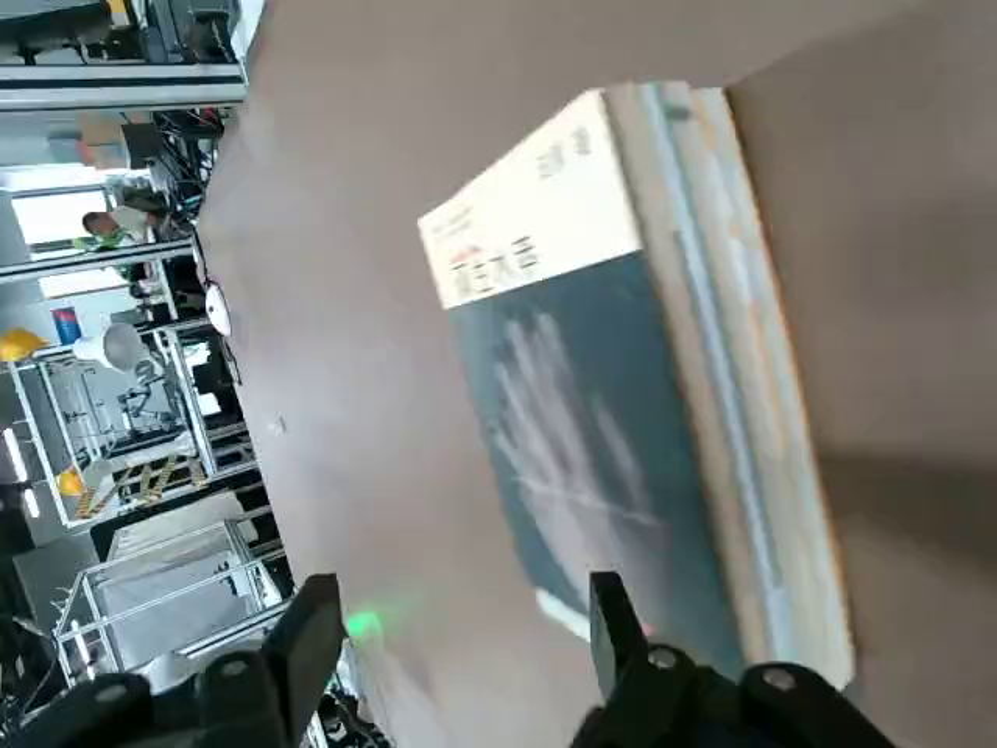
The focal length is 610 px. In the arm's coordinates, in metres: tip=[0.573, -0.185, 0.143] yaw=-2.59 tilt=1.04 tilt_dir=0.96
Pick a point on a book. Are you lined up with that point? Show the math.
Book: at (600, 268)
Spot straight below the gripper: (692, 481)
Gap right in the picture ≈ -0.045 m
Gap up in the picture ≈ 0.060 m
Picture right, in the arm's axes = (cos(yaw), sin(yaw)) = (cos(-2.59), sin(-2.59)) = (-0.852, -0.524)
Picture up, in the arm's axes = (-sin(yaw), cos(yaw)) = (0.524, -0.852)
Move = gap right × picture right + gap up × picture up = -0.045 × (-0.852, -0.524) + 0.060 × (0.524, -0.852) = (0.070, -0.028) m
Goal = tip + move = (0.573, -0.185) + (0.070, -0.028) = (0.643, -0.213) m
Distance to move = √(0.070² + (-0.028)²) = 0.075 m
Lined up (within 0.02 m)? 0.075 ≥ 0.02, so no
